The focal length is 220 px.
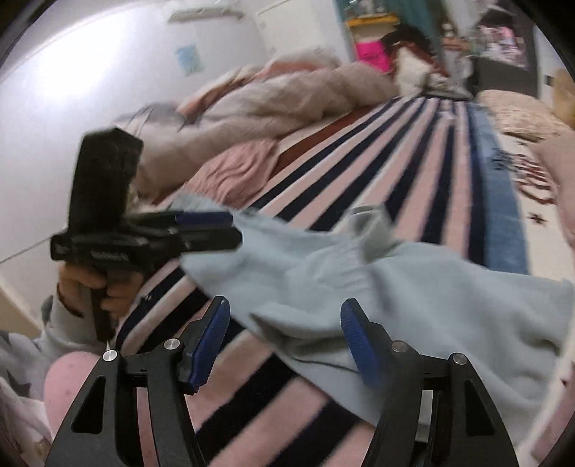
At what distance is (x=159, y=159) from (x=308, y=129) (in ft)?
1.555

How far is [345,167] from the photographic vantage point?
0.409m

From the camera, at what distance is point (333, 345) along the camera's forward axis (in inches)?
5.97

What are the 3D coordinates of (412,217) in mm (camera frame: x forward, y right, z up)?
(256, 161, 22)

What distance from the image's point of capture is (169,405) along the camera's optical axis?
4.1 cm

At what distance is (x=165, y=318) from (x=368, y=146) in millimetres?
518

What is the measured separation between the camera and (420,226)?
241mm

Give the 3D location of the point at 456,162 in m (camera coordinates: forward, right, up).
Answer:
(0.329, 0.332, 0.144)

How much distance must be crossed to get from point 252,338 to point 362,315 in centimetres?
12.9

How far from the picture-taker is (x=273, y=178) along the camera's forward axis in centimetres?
44.9

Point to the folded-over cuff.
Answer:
(371, 229)

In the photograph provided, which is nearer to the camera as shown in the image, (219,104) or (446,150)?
(446,150)

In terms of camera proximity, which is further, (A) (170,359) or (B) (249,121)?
(B) (249,121)

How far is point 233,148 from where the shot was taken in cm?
50.4

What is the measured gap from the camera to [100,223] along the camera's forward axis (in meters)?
0.120

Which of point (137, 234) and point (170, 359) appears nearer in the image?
point (170, 359)

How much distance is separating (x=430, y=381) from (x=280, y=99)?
0.753 meters

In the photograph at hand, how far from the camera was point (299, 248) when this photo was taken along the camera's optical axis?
261mm
